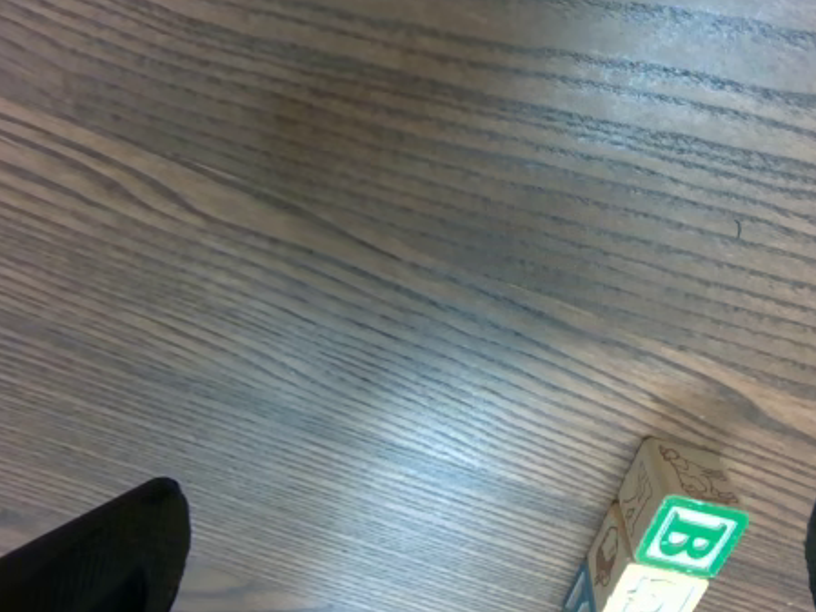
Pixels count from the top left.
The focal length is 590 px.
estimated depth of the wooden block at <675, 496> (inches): 7.3
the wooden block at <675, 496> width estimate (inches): 1.7
